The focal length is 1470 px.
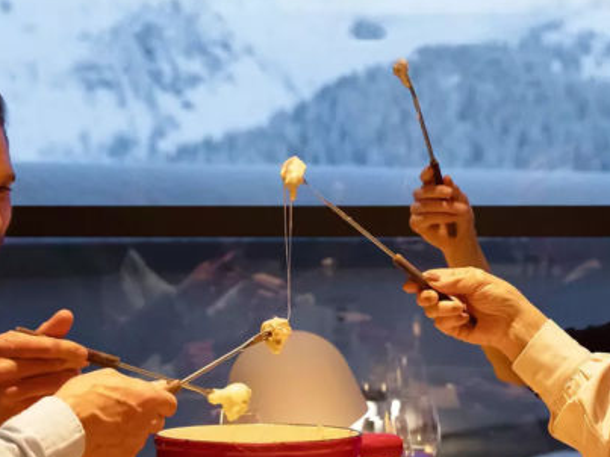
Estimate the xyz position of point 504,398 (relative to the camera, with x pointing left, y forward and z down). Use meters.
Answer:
(-0.55, 4.01, 0.47)

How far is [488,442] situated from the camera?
4016mm

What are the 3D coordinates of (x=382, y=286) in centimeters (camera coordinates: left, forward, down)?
(-21, 396, 16)

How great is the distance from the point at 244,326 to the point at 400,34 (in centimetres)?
89

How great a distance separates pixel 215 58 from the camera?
3.96m

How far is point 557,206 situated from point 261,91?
891 millimetres

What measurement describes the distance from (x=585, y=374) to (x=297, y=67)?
1.96 meters

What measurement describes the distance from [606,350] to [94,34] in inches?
62.4

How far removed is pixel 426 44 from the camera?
3973 mm

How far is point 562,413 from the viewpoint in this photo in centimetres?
219

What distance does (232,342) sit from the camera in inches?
155

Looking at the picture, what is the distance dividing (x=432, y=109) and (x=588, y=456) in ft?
6.40

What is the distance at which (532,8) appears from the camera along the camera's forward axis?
3983mm

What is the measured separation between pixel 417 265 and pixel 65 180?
0.95 meters

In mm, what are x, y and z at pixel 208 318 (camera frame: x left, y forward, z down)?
(260, 3939, 243)

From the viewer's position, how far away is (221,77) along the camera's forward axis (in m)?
3.96

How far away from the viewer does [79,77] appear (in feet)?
12.9

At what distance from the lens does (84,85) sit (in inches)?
154
